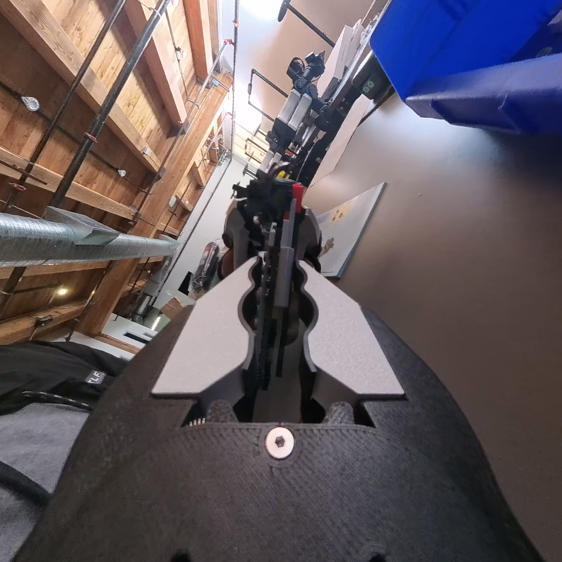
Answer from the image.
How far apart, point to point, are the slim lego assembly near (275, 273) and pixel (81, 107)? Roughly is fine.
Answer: The real-world distance between the slim lego assembly near (275, 273) and pixel (81, 107) is approximately 440 cm.
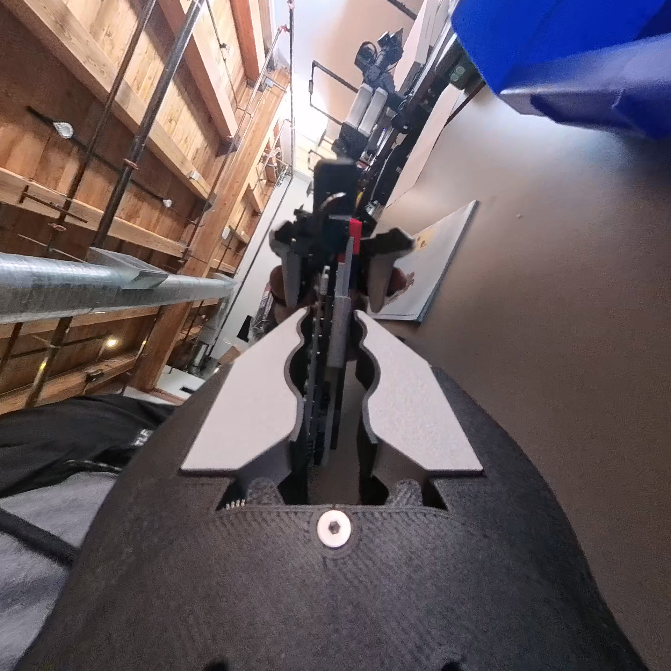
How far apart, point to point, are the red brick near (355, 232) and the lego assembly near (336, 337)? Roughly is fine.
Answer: The real-world distance between the red brick near (355, 232) and the lego assembly near (336, 337) is approximately 5 cm.
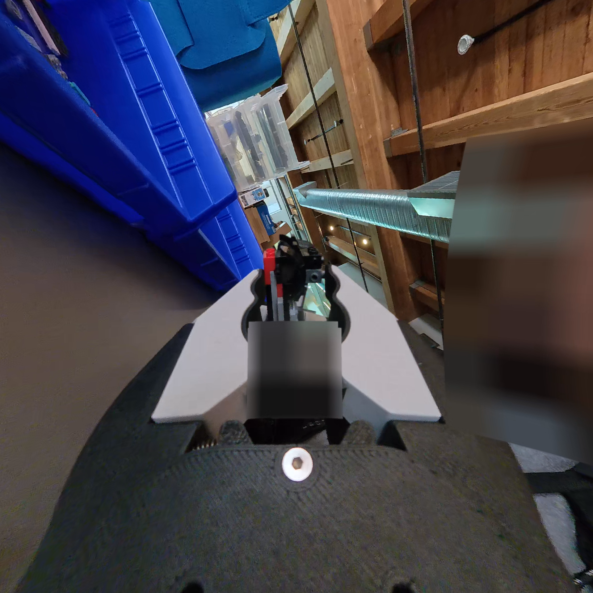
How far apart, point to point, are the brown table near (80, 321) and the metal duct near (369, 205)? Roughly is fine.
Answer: The real-world distance between the brown table near (80, 321) and the metal duct near (369, 205) is approximately 363 cm.
